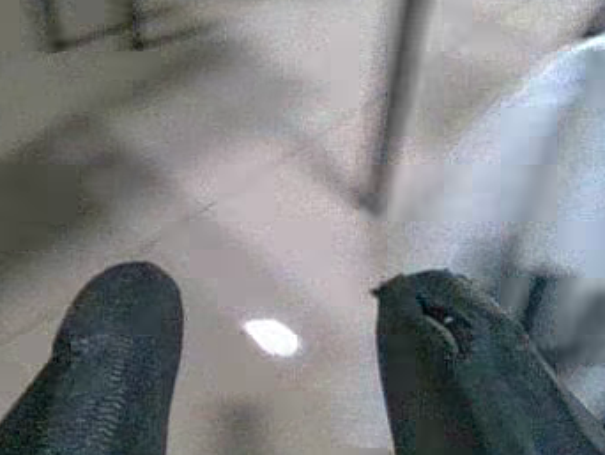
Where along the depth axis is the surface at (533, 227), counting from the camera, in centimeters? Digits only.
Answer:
35.4
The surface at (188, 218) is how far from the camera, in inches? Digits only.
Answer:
40.4
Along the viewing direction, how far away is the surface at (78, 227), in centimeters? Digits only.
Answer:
99.4
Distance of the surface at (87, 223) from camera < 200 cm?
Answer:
yes
